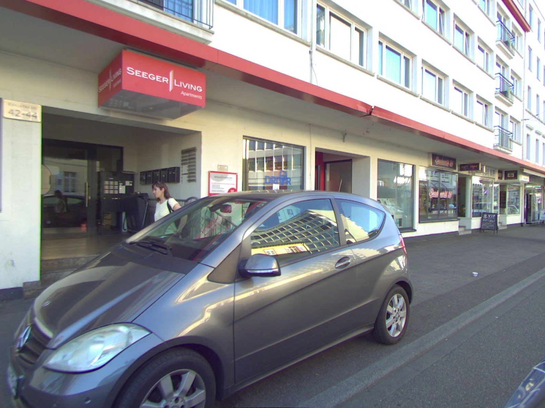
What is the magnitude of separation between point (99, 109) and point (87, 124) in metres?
3.67

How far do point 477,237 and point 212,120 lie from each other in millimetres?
12302

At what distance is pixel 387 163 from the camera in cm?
1356

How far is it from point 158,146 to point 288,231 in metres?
5.00

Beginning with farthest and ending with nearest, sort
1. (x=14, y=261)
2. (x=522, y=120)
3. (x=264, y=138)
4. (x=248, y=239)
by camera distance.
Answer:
(x=522, y=120), (x=264, y=138), (x=14, y=261), (x=248, y=239)

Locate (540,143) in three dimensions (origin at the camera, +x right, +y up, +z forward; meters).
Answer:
(20.59, 4.45, 26.01)

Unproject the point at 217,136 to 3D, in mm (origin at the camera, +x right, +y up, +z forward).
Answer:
(-1117, 1333, 6867)

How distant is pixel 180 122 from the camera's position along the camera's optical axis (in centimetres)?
629

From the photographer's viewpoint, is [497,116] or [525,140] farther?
[525,140]

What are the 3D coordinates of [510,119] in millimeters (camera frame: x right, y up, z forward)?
(14392, 4927, 20419)

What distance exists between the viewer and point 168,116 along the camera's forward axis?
19.9 feet

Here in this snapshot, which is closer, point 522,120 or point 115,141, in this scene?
point 115,141

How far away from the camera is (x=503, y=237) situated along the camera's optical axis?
1450 cm

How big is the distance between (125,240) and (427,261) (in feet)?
24.4

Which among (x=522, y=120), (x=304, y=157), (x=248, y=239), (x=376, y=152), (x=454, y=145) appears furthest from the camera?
(x=522, y=120)

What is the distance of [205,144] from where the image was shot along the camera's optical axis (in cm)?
667

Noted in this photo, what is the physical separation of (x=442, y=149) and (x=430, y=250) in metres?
4.82

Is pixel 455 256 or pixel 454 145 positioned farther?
pixel 454 145

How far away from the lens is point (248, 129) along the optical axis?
7.33 meters

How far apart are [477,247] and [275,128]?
320 inches

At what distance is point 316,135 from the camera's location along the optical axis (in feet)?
29.0

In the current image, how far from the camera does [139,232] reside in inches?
130

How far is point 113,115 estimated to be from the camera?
5.53m
